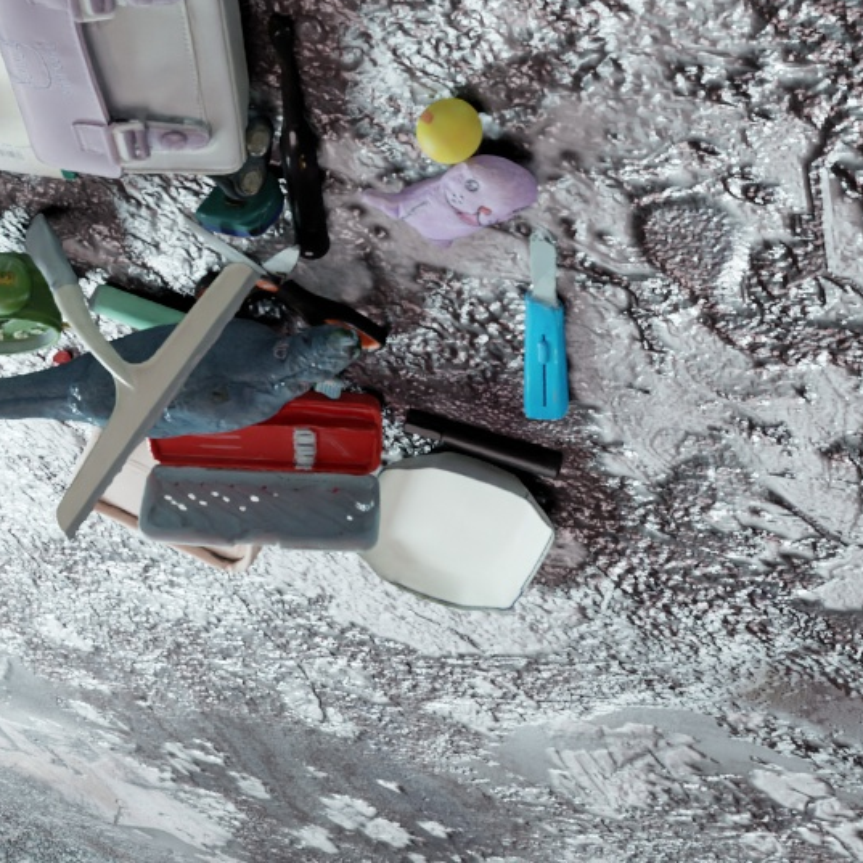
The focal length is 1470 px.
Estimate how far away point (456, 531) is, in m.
1.306
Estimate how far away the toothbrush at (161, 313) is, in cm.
121.7
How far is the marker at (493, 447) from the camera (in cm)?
120.1
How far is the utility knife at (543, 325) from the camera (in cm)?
105.1
